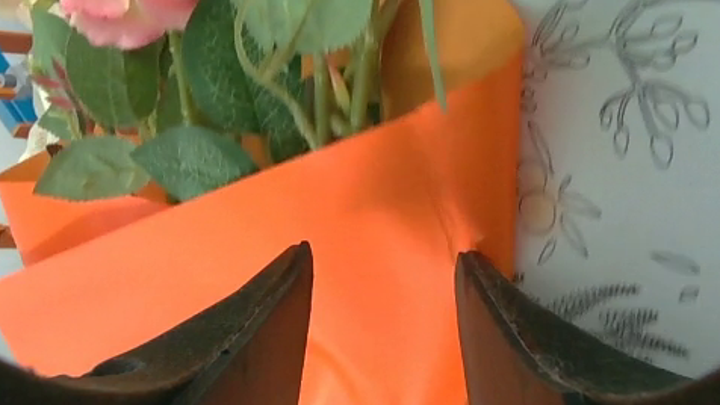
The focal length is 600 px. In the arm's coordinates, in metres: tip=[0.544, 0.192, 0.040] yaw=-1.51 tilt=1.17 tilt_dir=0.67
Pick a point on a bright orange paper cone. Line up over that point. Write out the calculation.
Bright orange paper cone: pixel (391, 201)
Going straight down, the gripper lands at: (419, 257)
Gap right in the image ≈ -0.004 m
Gap up in the image ≈ 0.014 m
Image right, in the arm's axes = (cos(yaw), sin(yaw)) = (cos(-1.51), sin(-1.51)) = (0.061, -0.998)
Image up, in the arm's axes = (-sin(yaw), cos(yaw)) = (0.998, 0.061)
Move = gap right × image right + gap up × image up = -0.004 × (0.061, -0.998) + 0.014 × (0.998, 0.061) = (0.014, 0.005) m
Goal = tip + move = (0.544, 0.192) + (0.014, 0.005) = (0.558, 0.197) m
Distance to move = √(0.014² + 0.005²) = 0.015 m
Lined up already (within 0.02 m)? 0.015 < 0.02, so yes
